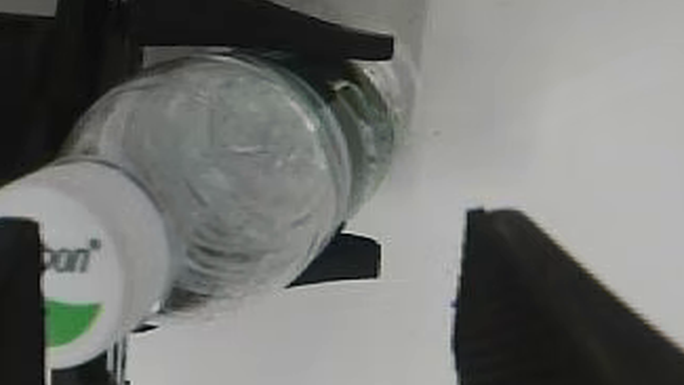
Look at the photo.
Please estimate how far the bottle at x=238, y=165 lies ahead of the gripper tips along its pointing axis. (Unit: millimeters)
Estimated 87 millimeters.
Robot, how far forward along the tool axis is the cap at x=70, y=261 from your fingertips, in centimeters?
Roughly 2.8 centimeters.
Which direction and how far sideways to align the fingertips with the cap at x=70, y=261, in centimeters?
Estimate: 2.6 centimeters left.
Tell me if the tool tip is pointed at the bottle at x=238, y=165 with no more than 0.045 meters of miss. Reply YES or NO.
YES
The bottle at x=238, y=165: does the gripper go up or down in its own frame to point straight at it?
You'd move down.
